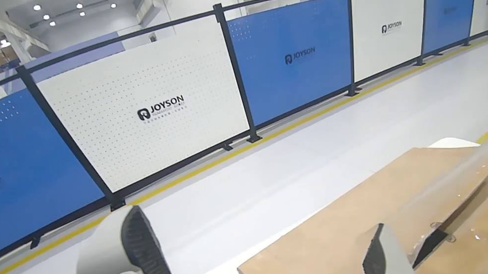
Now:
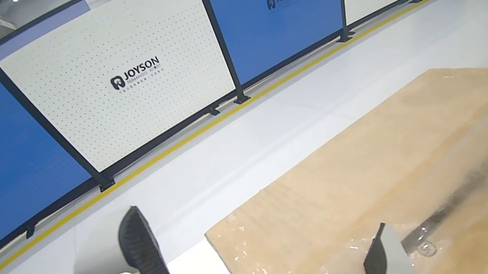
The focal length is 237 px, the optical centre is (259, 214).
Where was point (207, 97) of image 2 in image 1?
[223, 134]
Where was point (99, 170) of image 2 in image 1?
[113, 190]
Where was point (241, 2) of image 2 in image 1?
[262, 56]
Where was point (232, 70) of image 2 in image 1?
[248, 113]
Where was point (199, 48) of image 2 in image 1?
[220, 91]
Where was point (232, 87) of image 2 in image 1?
[247, 127]
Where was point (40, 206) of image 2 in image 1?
[50, 219]
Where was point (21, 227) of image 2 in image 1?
[27, 237]
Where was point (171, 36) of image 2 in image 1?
[197, 79]
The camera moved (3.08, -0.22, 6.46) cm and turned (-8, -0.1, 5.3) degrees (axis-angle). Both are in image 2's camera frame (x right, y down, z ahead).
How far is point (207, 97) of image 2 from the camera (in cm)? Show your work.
Match in image 1: (223, 134)
Lens distortion: small
With the camera's turn undone = (223, 134) rotated by (8, 0.1, -5.3) degrees = (212, 99)
Shift in x = 212 - 207 = 5 px, too small to triangulate
Estimated depth: about 217.8 cm
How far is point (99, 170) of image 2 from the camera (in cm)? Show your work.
Match in image 1: (113, 190)
Lens distortion: too large to triangulate
Estimated depth: about 197.0 cm
